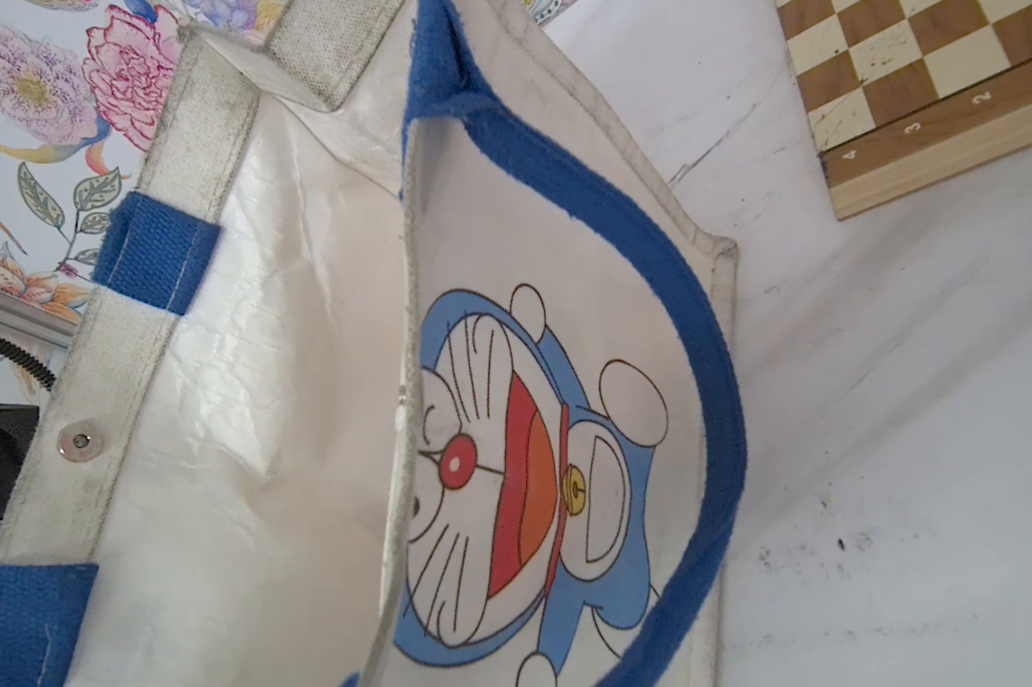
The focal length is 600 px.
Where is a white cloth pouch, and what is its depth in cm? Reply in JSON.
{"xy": [293, 305], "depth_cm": 27.2}
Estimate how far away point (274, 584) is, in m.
0.253
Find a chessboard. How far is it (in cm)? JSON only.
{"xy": [970, 19], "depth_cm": 27.1}
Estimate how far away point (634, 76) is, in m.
0.430
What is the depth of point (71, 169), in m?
0.660
